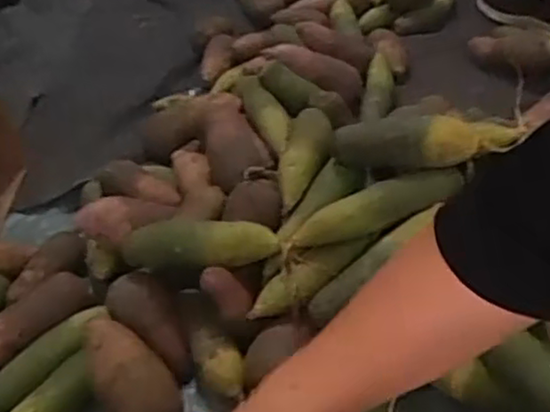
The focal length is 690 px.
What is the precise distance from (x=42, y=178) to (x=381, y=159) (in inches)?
25.09

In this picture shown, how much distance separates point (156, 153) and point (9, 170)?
0.808ft

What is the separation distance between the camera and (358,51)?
129.6cm

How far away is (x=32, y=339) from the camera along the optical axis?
35.05 inches

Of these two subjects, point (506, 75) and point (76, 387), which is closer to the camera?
point (76, 387)

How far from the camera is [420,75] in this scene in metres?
1.346

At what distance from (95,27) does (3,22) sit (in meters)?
0.220

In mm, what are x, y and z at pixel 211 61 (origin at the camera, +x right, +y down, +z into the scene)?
(-128, -290, 1372)

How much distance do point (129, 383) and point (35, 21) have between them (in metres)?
1.246

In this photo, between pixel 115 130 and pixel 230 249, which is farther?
pixel 115 130

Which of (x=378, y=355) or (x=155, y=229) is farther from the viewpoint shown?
(x=155, y=229)

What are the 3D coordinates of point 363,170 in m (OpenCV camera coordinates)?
(0.114, -0.045, 0.874)

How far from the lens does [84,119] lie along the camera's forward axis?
120.7 cm

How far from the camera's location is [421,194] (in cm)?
81.2

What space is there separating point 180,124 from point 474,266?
2.711ft

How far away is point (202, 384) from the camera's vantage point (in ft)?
2.669

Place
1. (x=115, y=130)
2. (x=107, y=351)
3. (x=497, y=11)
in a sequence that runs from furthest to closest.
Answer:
1. (x=497, y=11)
2. (x=115, y=130)
3. (x=107, y=351)

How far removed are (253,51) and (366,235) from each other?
0.642 metres

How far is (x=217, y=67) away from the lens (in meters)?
1.348

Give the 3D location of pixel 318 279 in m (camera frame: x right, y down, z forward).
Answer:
(0.053, 0.088, 0.827)

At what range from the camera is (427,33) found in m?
1.484

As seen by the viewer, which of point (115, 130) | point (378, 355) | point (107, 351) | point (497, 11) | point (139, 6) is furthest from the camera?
point (139, 6)

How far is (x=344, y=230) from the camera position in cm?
81.9
